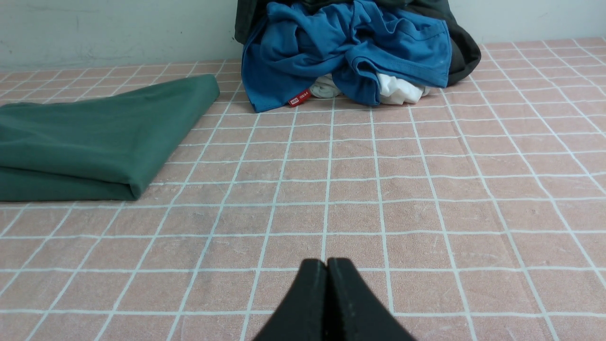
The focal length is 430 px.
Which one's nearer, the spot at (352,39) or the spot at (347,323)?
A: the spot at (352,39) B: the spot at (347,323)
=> B: the spot at (347,323)
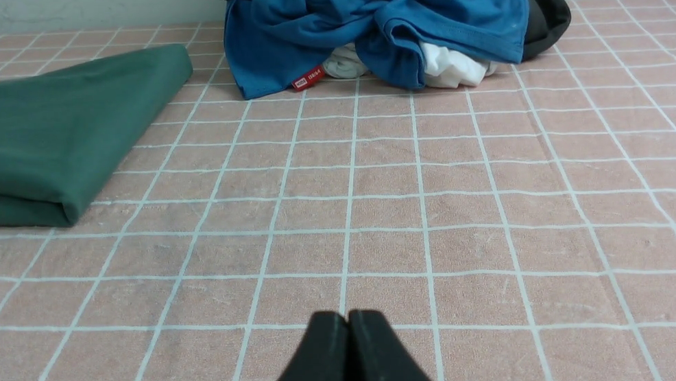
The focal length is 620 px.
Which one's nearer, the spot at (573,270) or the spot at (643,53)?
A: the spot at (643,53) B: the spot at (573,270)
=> B: the spot at (573,270)
